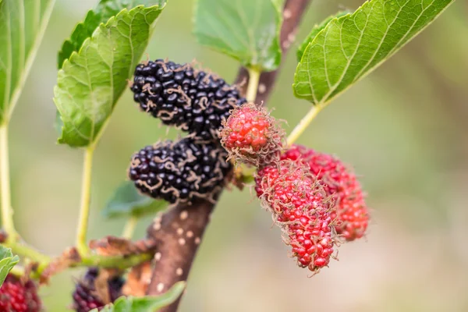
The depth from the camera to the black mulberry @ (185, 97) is 16.5 centimetres.
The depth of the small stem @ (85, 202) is 18.1 centimetres.
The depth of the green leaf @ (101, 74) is 16.5 centimetres.
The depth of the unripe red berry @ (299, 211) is 14.9 centimetres.
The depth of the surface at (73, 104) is 16.6 centimetres.
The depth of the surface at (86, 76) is 16.4 centimetres.
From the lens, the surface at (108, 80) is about 16.6 centimetres away.
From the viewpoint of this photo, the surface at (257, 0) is 20.7 centimetres away.
